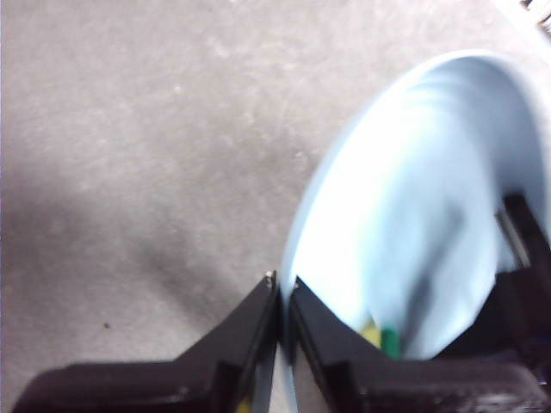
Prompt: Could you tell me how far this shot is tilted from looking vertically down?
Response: approximately 36°

